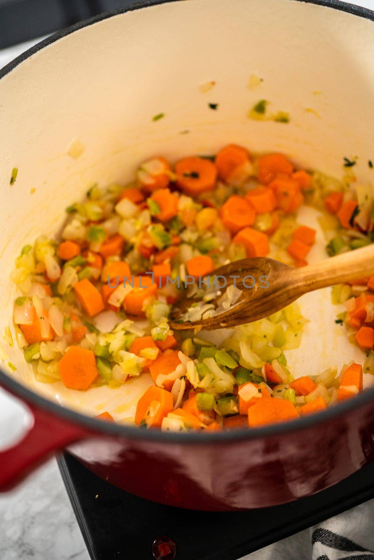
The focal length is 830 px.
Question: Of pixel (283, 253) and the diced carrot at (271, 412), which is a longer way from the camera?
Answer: pixel (283, 253)

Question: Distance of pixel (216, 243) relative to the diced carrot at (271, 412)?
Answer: about 15.4 cm

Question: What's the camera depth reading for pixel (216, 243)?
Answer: about 54.1 cm

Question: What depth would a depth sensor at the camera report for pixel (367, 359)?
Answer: about 49.6 cm

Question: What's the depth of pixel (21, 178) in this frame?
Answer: about 48.1 cm

